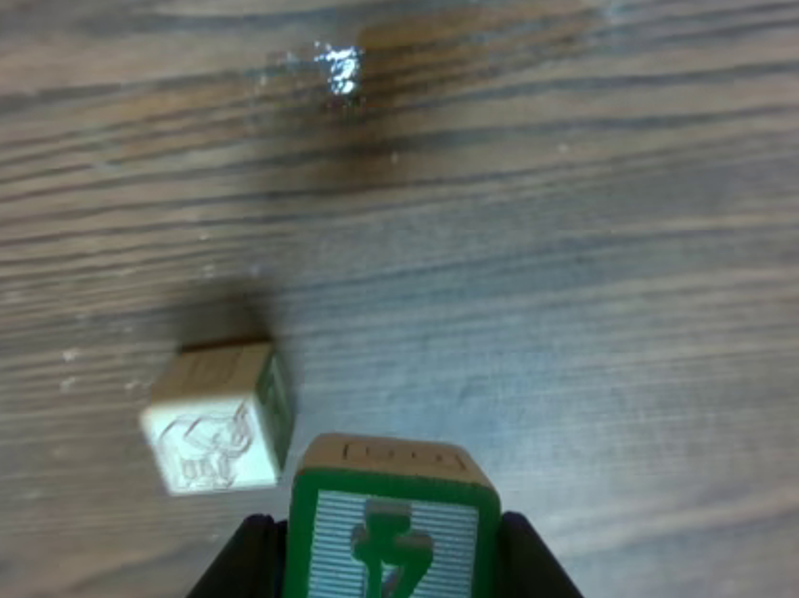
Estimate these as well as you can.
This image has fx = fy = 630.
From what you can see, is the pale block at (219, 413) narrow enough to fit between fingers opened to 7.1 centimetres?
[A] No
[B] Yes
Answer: B
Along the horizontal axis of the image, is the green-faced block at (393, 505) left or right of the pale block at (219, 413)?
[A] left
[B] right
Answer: B
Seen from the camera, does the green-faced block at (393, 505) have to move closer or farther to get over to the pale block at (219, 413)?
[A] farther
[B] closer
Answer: A
